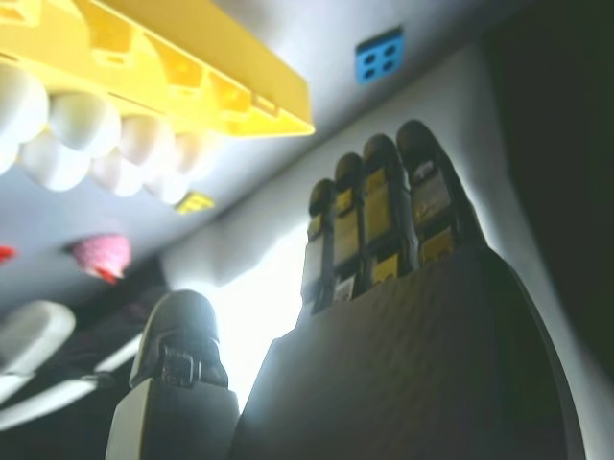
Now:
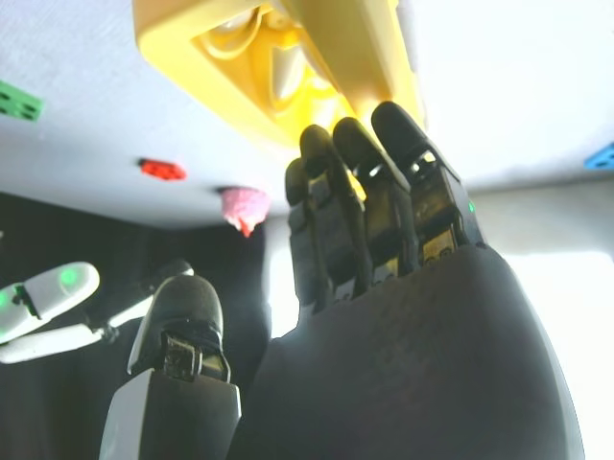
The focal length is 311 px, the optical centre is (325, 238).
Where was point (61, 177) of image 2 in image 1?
out of view
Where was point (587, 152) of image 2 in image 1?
[348, 61]
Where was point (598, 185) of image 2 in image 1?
[403, 89]
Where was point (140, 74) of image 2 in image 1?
out of view
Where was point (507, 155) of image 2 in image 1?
hidden
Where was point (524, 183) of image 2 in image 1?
[336, 117]
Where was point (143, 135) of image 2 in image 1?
out of view
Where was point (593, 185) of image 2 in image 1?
[399, 91]
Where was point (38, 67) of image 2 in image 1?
out of view
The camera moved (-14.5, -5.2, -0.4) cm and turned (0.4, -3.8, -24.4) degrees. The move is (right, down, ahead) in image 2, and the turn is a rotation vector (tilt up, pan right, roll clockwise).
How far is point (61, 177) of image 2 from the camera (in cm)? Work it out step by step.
Match in image 1: out of view, so can't triangulate
Depth: about 40.5 cm
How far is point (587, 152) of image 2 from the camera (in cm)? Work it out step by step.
Match in image 1: (348, 61)
Lens distortion: small
With the camera's turn undone = (348, 61) rotated by (-0.4, 3.8, 24.4) degrees = (440, 91)
Disparity in x = 440 - 587 = -147 px
Pixels from centre = 440 - 325 = 115 px
Depth = (focal length * move right - pixels from centre * move ahead) / disparity = (311 * (-14.5) - 115 * (-0.4)) / (-147) = (-4509.5 - (-46)) / (-147) = -4463.5 / (-147) = 30.4 cm
